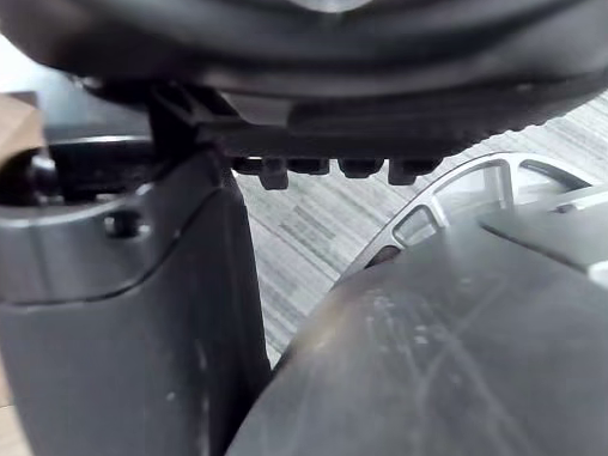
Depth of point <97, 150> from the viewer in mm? 52
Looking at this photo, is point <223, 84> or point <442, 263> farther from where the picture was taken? point <442, 263>
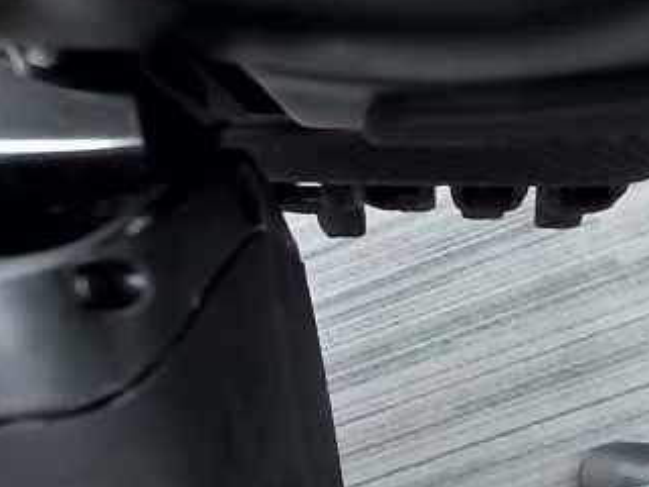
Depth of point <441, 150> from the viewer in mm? 75
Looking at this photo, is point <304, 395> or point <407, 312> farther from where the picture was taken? point <407, 312>
